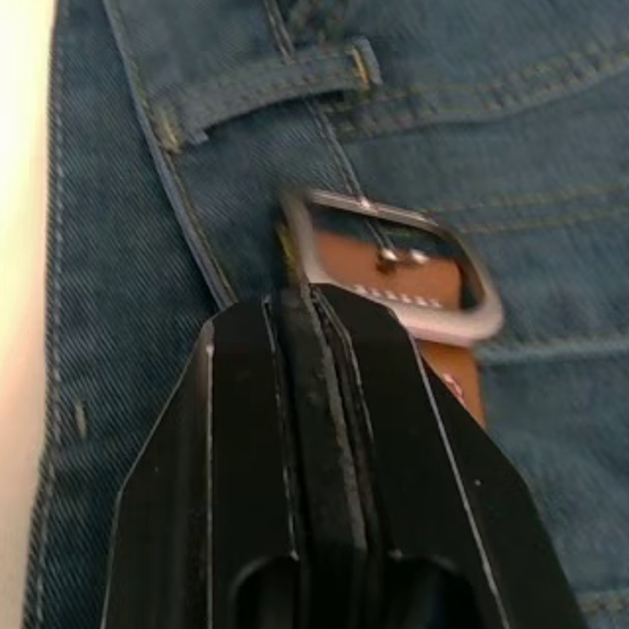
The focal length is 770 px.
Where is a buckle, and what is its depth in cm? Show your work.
Location: (431, 321)
Opposite edges: (282, 205), (502, 318)
Apparent span = √((502 − 282)² + (318 − 205)²) = 247 px
Real span ≈ 3.6 cm
Depth = focal length × real span / apparent span = 770 × 3.6 / 247 = 11.2 cm
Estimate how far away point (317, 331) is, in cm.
7.6
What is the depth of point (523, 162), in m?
0.132
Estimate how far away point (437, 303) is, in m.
0.109
